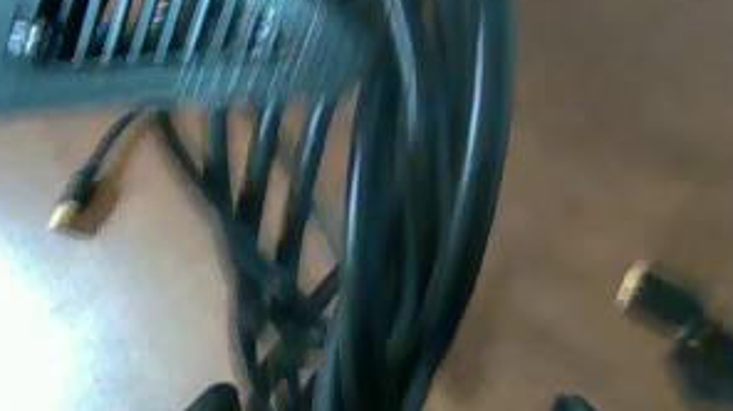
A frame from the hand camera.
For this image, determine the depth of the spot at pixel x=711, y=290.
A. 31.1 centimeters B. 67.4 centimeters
A.
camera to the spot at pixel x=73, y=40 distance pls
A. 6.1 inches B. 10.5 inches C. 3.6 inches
A.
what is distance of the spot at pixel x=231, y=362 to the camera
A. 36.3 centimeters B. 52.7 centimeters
A.
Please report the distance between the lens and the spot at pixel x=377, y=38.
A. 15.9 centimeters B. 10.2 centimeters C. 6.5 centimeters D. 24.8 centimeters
A.
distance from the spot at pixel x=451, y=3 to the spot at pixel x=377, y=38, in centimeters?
1.7 centimeters
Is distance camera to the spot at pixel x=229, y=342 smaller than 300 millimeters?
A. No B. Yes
A.
